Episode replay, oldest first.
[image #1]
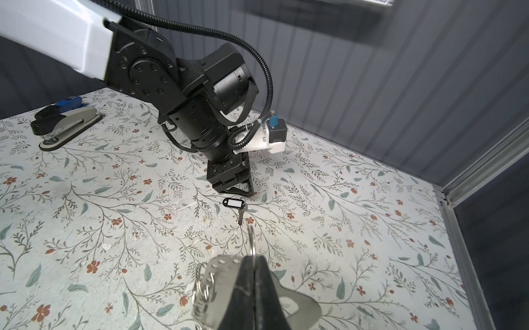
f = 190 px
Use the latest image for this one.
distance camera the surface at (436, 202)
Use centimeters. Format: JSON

{"value_cm": 50.4}

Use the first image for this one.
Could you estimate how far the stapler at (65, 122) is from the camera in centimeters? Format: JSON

{"value_cm": 46.2}

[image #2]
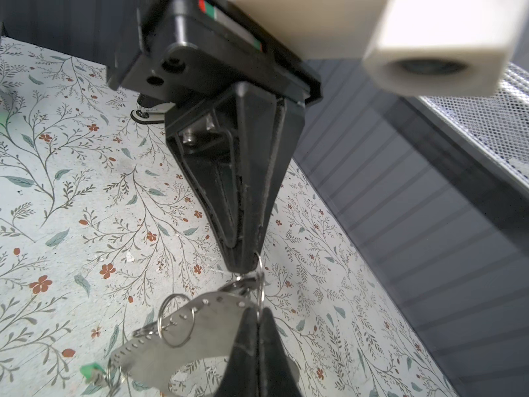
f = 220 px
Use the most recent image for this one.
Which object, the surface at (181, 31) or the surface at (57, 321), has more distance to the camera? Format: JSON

{"value": "surface at (57, 321)"}

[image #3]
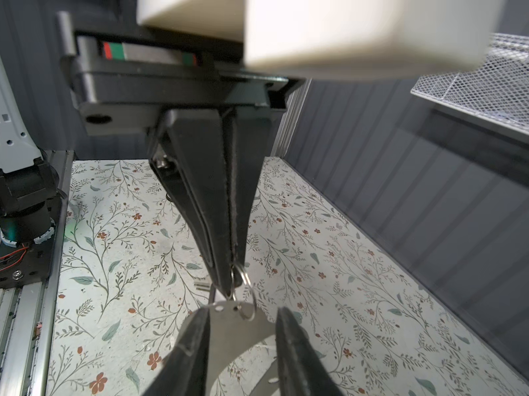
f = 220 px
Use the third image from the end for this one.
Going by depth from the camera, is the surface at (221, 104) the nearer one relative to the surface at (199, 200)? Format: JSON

{"value": true}

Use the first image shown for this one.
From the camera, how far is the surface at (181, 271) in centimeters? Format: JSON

{"value_cm": 30.4}

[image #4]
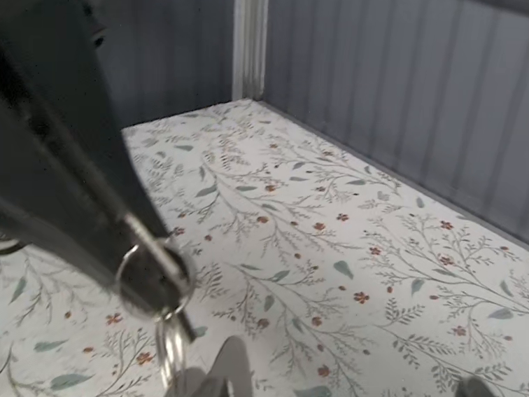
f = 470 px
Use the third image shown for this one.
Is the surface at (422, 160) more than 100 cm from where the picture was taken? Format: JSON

{"value": false}

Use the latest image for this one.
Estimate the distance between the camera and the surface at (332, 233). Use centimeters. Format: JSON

{"value_cm": 61.4}

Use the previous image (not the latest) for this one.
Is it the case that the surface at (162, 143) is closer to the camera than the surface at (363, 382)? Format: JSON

{"value": true}

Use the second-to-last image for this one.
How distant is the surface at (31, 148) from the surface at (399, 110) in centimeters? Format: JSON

{"value_cm": 77.2}

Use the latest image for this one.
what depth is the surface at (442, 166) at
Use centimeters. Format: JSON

{"value_cm": 71.2}

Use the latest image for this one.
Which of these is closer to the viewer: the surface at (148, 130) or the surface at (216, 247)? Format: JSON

{"value": "surface at (216, 247)"}

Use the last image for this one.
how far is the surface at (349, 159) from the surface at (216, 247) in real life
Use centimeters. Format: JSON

{"value_cm": 29.5}

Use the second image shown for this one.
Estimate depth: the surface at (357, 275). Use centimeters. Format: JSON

{"value_cm": 58.3}

